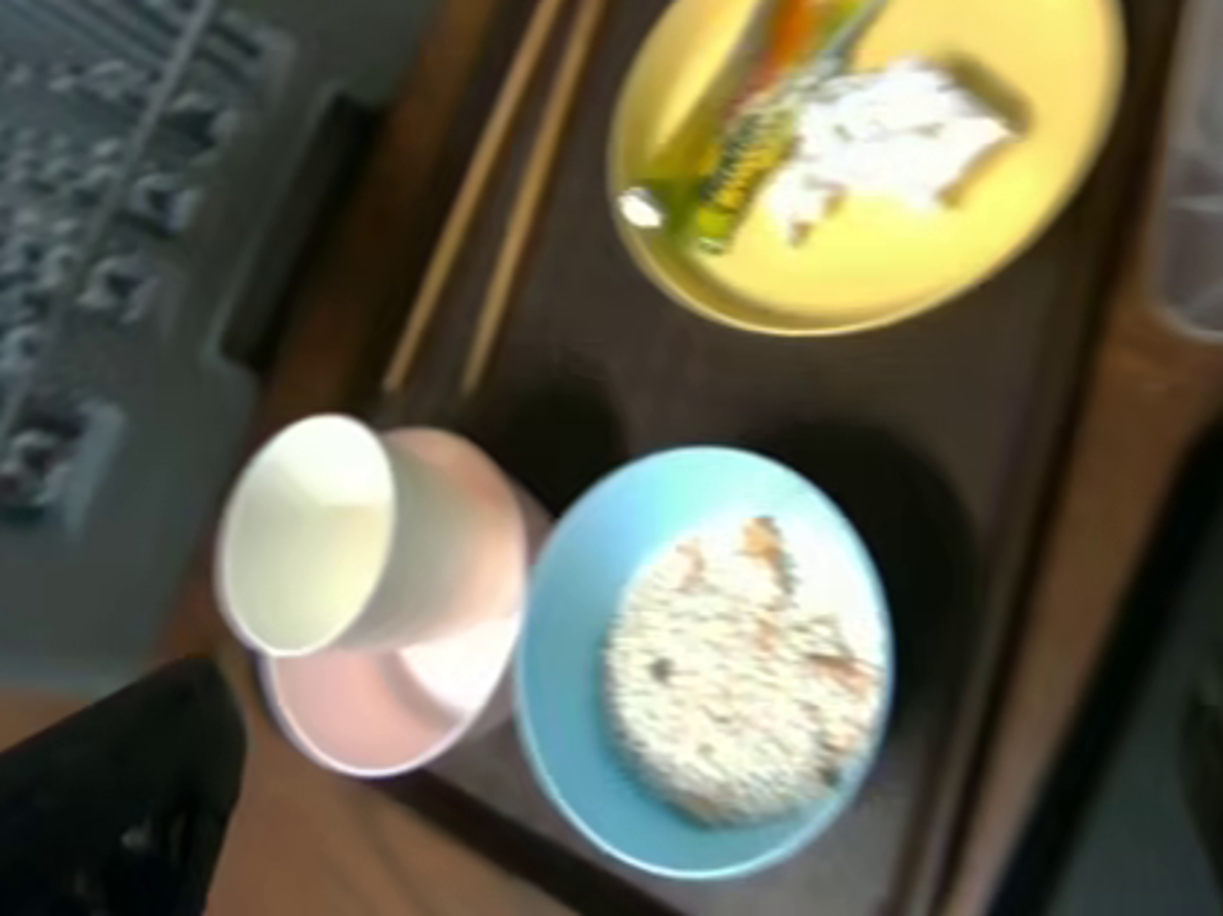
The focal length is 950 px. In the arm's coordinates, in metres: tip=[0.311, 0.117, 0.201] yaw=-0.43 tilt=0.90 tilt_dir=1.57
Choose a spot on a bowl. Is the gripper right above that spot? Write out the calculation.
Bowl: pixel (694, 490)
Spot straight below the gripper: (1034, 746)
Gap right in the image: about -0.091 m
Gap up in the image: about 0.077 m
Image right, in the arm's axes = (cos(yaw), sin(yaw)) = (cos(-0.43), sin(-0.43)) = (0.909, -0.417)
Image up, in the arm's axes = (-sin(yaw), cos(yaw)) = (0.417, 0.909)
Move = gap right * image right + gap up * image up = -0.091 * (0.909, -0.417) + 0.077 * (0.417, 0.909) = (-0.051, 0.108) m
New position = tip + move = (0.311, 0.117) + (-0.051, 0.108) = (0.260, 0.225) m
Length of the move = sqrt((-0.051)^2 + 0.108^2) = 0.119 m
Lined up (within 0.02 m)? 0.119 >= 0.02, so no
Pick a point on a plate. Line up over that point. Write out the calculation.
Plate: pixel (1002, 7)
Spot straight below the gripper: (1034, 746)
Gap right in the image: about 0.019 m (as if seen from straight overhead; perspective puts the point's pixel left of the landing spot)
Gap up in the image: about 0.241 m
Image right, in the arm's axes = (cos(yaw), sin(yaw)) = (cos(-0.43), sin(-0.43)) = (0.909, -0.417)
Image up, in the arm's axes = (-sin(yaw), cos(yaw)) = (0.417, 0.909)
Move = gap right * image right + gap up * image up = 0.019 * (0.909, -0.417) + 0.241 * (0.417, 0.909) = (0.118, 0.211) m
New position = tip + move = (0.311, 0.117) + (0.118, 0.211) = (0.429, 0.328) m
Length of the move = sqrt(0.118^2 + 0.211^2) = 0.242 m
Lined up to begin with (within 0.02 m)? 0.242 >= 0.02, so no
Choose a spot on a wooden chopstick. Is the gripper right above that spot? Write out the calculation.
Wooden chopstick: pixel (592, 4)
Spot straight below the gripper: (1034, 746)
Gap right in the image: about -0.154 m
Gap up in the image: about 0.314 m
Image right, in the arm's axes = (cos(yaw), sin(yaw)) = (cos(-0.43), sin(-0.43)) = (0.909, -0.417)
Image up, in the arm's axes = (-sin(yaw), cos(yaw)) = (0.417, 0.909)
Move = gap right * image right + gap up * image up = -0.154 * (0.909, -0.417) + 0.314 * (0.417, 0.909) = (-0.009, 0.350) m
New position = tip + move = (0.311, 0.117) + (-0.009, 0.350) = (0.302, 0.467) m
Length of the move = sqrt((-0.009)^2 + 0.350^2) = 0.350 m
Lined up (within 0.02 m)? 0.350 >= 0.02, so no
